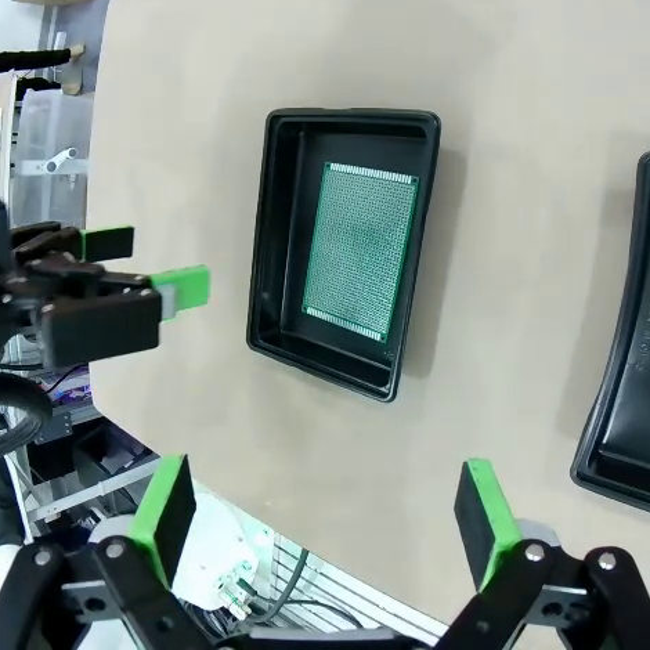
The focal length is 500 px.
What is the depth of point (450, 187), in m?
0.307
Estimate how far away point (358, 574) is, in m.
0.411
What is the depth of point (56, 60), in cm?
213.2
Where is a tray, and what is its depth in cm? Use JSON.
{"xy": [368, 158], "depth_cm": 33.8}
